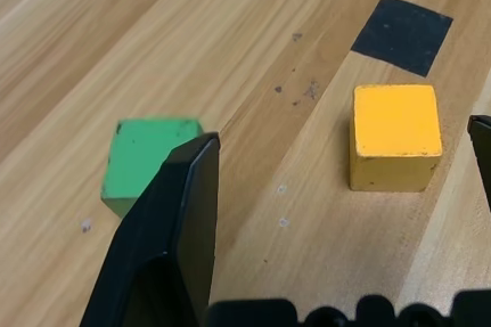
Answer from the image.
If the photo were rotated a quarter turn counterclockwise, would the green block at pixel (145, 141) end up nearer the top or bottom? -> Bottom
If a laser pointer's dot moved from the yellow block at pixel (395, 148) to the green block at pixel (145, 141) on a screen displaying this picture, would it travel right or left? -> Left
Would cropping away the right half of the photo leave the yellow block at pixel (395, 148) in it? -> No
